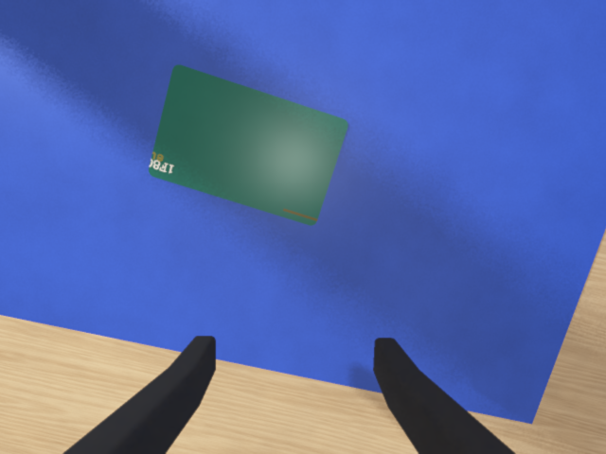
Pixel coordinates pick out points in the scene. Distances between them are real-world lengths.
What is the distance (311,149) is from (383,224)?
2.04 inches

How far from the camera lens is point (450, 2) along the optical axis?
166 mm

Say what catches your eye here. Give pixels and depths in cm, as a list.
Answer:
- card [246,146]: 17.6 cm

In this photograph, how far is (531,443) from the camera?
0.681 ft

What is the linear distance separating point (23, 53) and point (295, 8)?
0.419 feet

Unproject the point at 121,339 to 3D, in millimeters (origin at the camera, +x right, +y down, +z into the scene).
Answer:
(-96, 59, 194)

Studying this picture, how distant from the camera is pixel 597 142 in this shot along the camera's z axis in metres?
0.18

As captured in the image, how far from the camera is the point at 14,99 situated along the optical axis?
0.17m

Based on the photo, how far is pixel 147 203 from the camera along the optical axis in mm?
181

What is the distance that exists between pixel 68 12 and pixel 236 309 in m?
0.16

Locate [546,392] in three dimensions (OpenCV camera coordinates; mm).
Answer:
(135, 92, 202)

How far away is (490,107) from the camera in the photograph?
0.17 metres

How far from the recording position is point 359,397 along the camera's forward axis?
0.665 ft

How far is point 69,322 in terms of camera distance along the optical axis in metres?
0.19

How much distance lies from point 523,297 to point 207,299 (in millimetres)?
165
